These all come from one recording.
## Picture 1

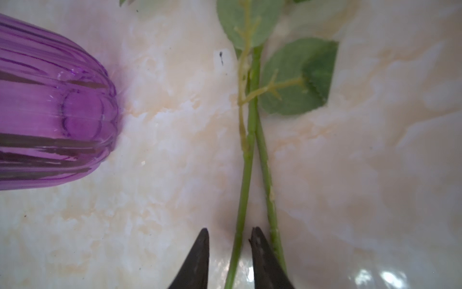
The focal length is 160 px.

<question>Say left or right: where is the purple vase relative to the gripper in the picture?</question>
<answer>left</answer>
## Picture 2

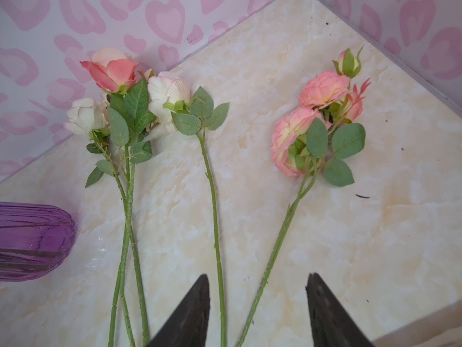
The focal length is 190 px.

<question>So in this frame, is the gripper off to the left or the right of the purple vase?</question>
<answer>right</answer>
